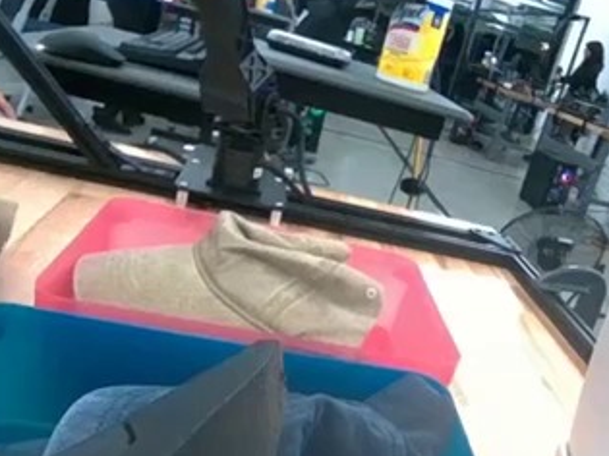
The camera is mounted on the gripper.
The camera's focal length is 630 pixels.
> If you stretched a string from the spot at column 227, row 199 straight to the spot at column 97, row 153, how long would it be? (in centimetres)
15.4cm
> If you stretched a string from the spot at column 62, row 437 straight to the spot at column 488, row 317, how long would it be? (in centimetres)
47.6cm
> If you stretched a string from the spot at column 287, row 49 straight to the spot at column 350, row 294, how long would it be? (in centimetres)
86.3cm
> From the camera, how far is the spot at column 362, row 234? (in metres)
0.794m
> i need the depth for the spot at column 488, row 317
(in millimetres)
638mm
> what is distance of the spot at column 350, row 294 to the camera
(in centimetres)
41.2cm
